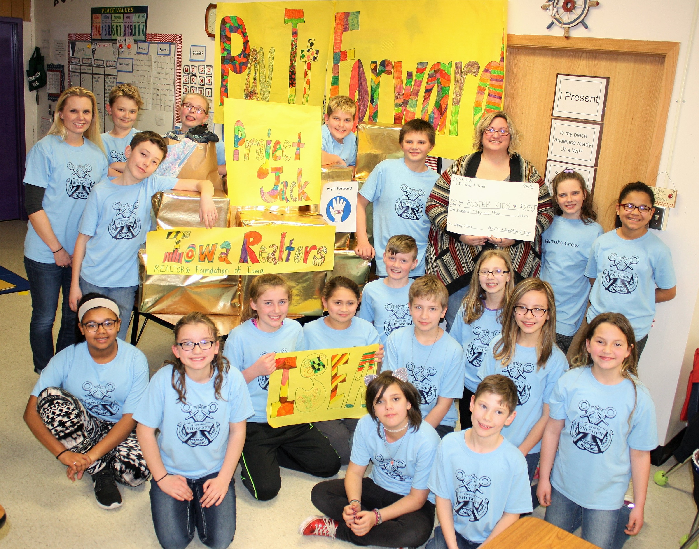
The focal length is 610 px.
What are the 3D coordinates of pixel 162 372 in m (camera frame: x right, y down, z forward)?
(-0.72, 0.38, 2.37)

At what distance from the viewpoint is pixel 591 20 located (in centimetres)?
318

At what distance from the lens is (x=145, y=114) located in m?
5.72

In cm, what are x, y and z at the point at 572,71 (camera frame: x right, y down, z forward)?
(123, -112, 338)

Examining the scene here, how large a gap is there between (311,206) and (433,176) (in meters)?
0.70

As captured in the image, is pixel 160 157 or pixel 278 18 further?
pixel 278 18

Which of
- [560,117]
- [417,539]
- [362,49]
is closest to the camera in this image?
[417,539]

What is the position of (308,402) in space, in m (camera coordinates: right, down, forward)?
(-0.19, 0.59, 2.83)

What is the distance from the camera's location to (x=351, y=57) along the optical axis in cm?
423

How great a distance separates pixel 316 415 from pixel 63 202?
1.69 metres

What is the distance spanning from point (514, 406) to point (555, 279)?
46.5 inches

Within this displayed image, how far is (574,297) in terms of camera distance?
3141 millimetres

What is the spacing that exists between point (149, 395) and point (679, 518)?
2.34m

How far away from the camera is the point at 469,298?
111 inches

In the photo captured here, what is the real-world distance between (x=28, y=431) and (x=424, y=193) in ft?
7.73

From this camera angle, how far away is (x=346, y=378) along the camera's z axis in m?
2.83

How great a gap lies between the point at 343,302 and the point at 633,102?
1.86 m

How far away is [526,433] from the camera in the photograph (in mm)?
2551

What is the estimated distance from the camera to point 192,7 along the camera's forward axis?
5.06 metres

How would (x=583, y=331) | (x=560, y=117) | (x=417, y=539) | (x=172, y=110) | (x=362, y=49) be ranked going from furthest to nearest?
(x=172, y=110) > (x=362, y=49) > (x=560, y=117) > (x=583, y=331) > (x=417, y=539)

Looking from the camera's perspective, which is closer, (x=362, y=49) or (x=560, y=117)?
(x=560, y=117)

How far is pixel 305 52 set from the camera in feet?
14.7

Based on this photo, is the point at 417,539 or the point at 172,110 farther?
the point at 172,110
